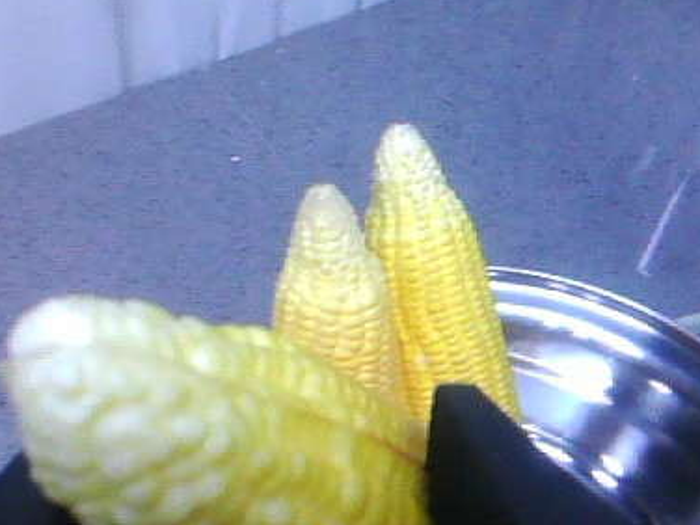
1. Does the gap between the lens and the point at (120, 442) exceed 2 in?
Yep.
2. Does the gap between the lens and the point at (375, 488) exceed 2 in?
Yep.
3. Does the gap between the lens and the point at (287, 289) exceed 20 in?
Nope.
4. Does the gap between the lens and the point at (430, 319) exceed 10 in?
Yep.
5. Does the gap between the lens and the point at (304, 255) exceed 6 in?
Yep.
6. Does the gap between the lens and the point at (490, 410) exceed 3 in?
Yep.
